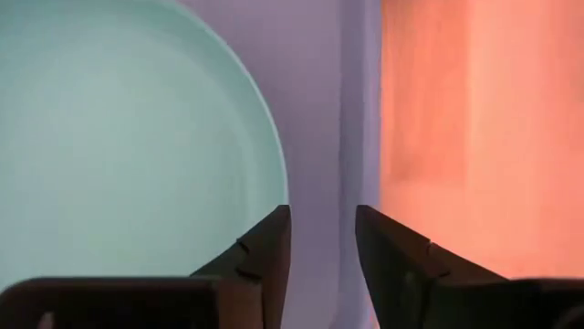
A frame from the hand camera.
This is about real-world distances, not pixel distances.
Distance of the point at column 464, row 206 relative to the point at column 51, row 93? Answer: Estimated: 289 millimeters.
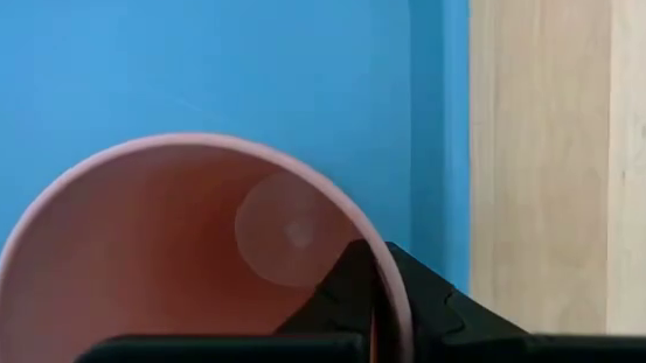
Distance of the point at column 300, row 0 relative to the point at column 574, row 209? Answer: Estimated: 147 millimeters.
